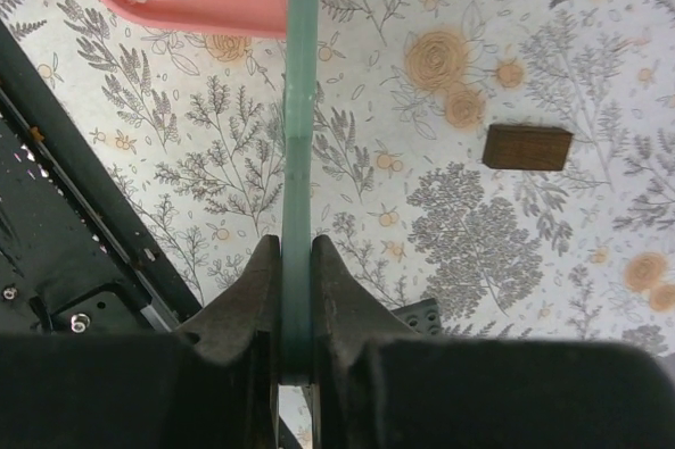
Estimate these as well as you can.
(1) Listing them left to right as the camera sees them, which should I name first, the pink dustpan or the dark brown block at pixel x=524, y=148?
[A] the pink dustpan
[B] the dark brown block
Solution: [A]
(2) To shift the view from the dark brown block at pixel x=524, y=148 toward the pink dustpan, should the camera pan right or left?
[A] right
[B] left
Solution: [B]
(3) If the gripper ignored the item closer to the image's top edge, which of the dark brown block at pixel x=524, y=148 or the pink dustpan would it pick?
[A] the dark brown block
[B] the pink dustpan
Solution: [A]
